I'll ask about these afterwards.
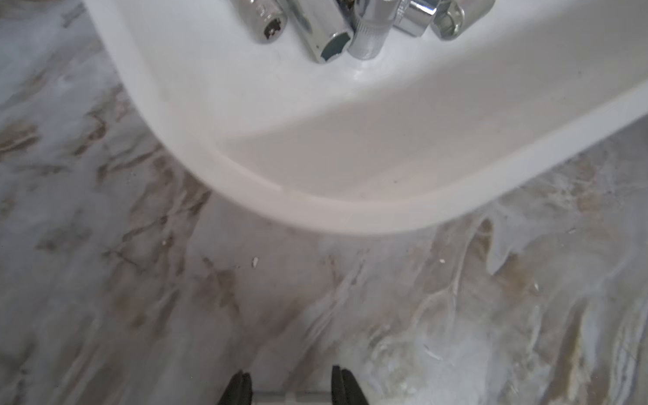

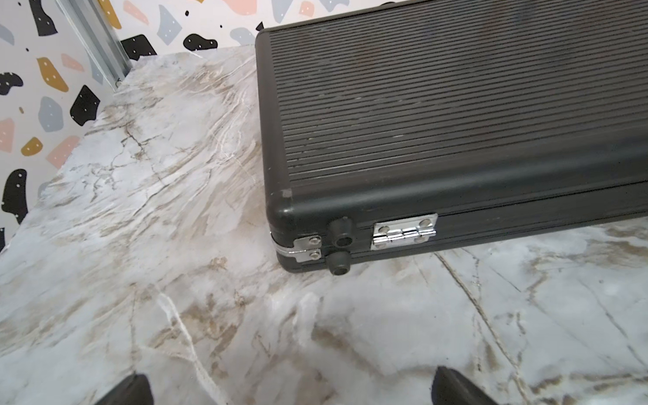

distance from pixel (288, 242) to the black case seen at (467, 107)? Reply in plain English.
Straight-line distance, pixel (288, 242) to the black case seen at (467, 107): 4.9 inches.

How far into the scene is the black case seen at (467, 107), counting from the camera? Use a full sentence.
The range from the camera to the black case seen at (467, 107) is 7.0 inches.

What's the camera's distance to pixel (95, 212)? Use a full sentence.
Along the camera's viewing axis, pixel (95, 212) is 9.1 inches out.

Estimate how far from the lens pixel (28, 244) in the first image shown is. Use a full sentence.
From the lens, pixel (28, 244) in the first image shown is about 3.9 inches away.

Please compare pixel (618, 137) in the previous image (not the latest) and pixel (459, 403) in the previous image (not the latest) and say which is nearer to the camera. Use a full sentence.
Of pixel (618, 137) in the previous image (not the latest) and pixel (459, 403) in the previous image (not the latest), the one in front from the camera's view is pixel (459, 403) in the previous image (not the latest).

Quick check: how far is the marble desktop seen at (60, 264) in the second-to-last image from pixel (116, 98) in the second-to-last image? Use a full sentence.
The real-world distance between the marble desktop seen at (60, 264) in the second-to-last image and pixel (116, 98) in the second-to-last image is approximately 2.5 inches.

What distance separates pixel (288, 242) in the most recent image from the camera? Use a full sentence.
The estimated depth of pixel (288, 242) in the most recent image from the camera is 6.1 inches.

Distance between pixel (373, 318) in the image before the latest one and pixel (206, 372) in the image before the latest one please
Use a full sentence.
Going straight from pixel (373, 318) in the image before the latest one to pixel (206, 372) in the image before the latest one covers 2.6 inches.

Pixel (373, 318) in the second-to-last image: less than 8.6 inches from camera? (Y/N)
Y

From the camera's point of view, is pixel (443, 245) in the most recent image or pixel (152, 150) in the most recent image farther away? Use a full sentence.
Of the two, pixel (152, 150) in the most recent image and pixel (443, 245) in the most recent image, the farther is pixel (152, 150) in the most recent image.

